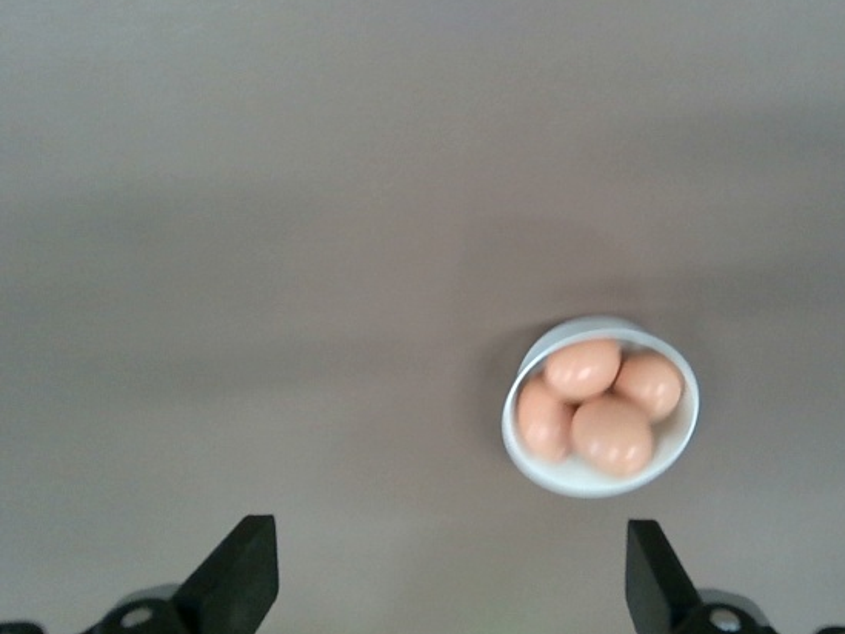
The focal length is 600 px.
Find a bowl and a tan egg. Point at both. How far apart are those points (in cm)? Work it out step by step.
Bowl: pixel (570, 477), depth ≈ 39.1 cm
Tan egg: pixel (610, 428), depth ≈ 34.4 cm
Difference in the image plane ≈ 4.5 cm
Depth difference = 39.1 − 34.4 = 4.7 cm
Total distance = √(difference in the image plane² + depth difference²) = √(4.5² + 4.7²) = 6.5 cm
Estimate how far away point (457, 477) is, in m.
0.439
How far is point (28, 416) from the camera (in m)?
0.408
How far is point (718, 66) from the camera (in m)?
0.325
